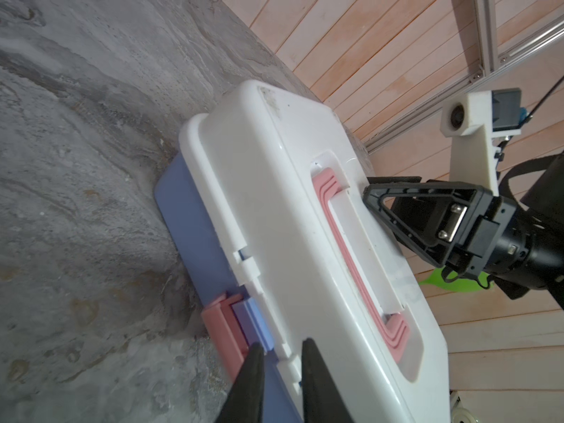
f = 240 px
[INFO] point (347, 281) range from camera: 5.1 inches
[INFO] distance between point (347, 281) and point (289, 85): 20.0 inches
[INFO] foreground pick, point (395, 319) vs point (553, 60): point (395, 319)
[INFO] measured distance point (386, 314) to point (553, 60): 33.6 inches
[INFO] measured depth of point (386, 314): 7.0 inches
